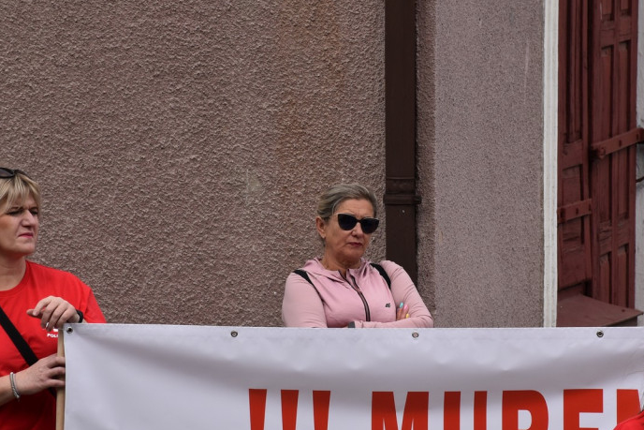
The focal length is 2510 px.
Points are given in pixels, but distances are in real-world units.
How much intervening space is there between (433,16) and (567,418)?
3.52 metres

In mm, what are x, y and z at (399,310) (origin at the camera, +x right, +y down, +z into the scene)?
(301, 372, 9789)

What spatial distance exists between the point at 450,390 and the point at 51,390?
1.46 meters

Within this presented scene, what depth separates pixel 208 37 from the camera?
1141cm

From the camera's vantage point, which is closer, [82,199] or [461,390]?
[461,390]

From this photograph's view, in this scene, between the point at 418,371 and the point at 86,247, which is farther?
the point at 86,247

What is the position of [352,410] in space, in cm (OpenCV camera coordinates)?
(11, 68, 874)

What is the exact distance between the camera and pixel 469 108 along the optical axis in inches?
493

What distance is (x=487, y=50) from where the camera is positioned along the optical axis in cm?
1275

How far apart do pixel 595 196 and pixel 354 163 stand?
454 cm

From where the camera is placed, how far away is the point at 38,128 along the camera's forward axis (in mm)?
11200

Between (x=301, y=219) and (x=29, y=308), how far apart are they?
157 inches

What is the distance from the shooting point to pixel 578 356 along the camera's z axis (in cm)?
883

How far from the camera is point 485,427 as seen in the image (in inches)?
345

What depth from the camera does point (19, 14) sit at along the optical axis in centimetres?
1114

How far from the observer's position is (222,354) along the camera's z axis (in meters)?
8.70

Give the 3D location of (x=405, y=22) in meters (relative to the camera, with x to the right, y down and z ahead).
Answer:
(0.39, -0.90, 11.83)

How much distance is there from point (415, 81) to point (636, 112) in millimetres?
5430

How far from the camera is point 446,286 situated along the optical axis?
12253 mm

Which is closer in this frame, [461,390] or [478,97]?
[461,390]

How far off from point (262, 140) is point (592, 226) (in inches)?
192
